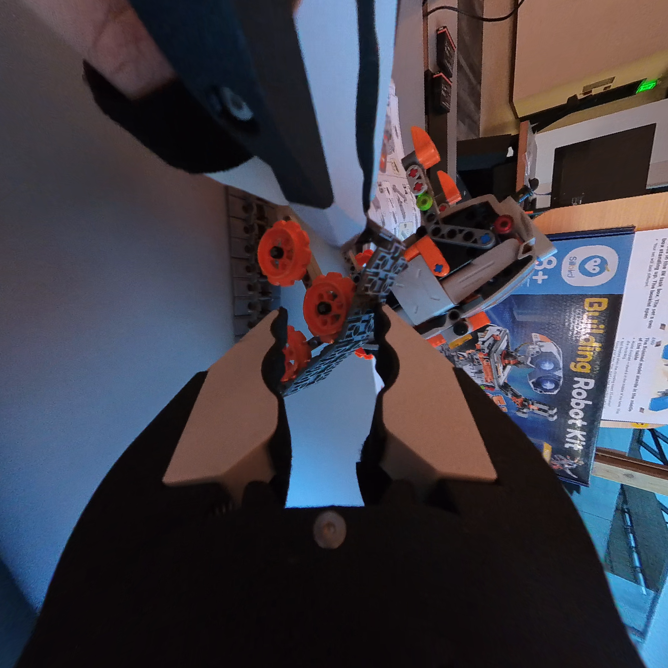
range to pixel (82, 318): 11.9 cm
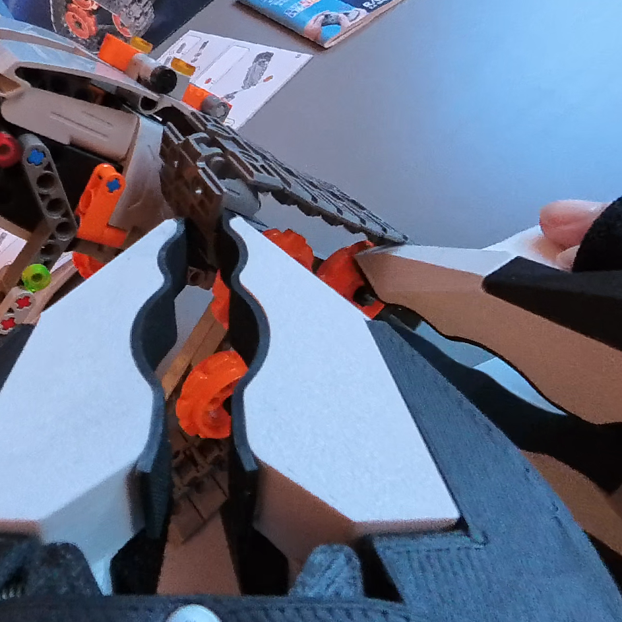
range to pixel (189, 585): 19.4 cm
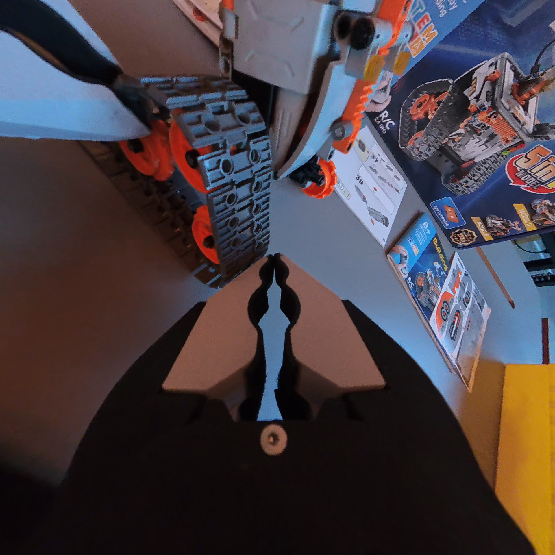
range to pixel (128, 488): 4.3 cm
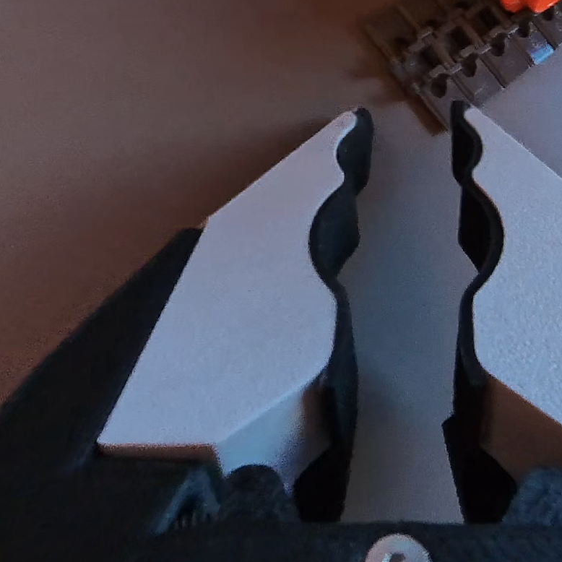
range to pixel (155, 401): 7.8 cm
